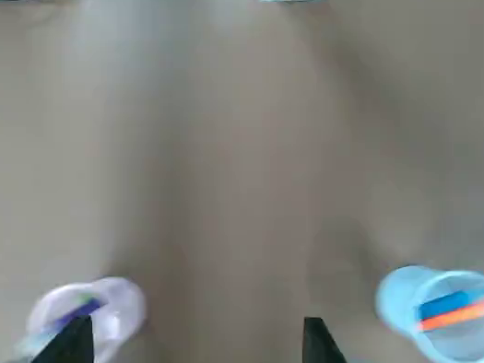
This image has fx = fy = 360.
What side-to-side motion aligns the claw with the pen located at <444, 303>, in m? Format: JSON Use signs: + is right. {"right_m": 0.25}
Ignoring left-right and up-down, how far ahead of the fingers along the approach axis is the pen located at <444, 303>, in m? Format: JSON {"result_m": 0.23}
